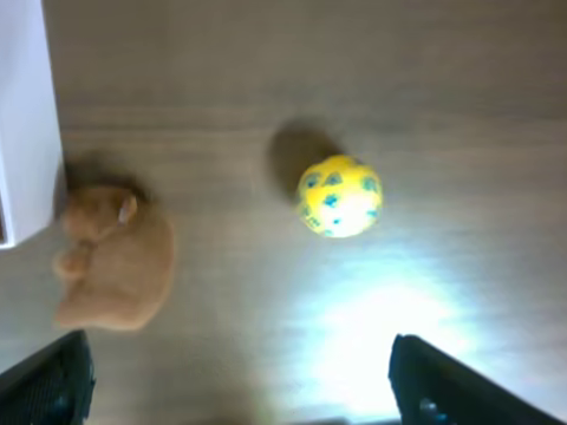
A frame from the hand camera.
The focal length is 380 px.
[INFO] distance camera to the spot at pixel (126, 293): 10.5 inches.
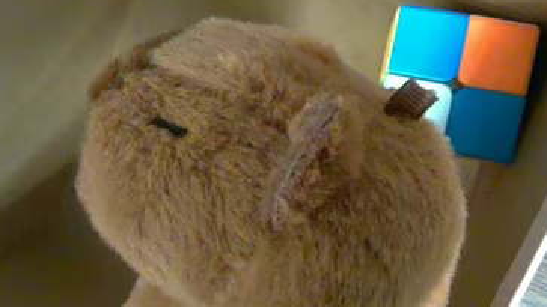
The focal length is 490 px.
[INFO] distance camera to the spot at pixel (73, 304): 8.7 inches.
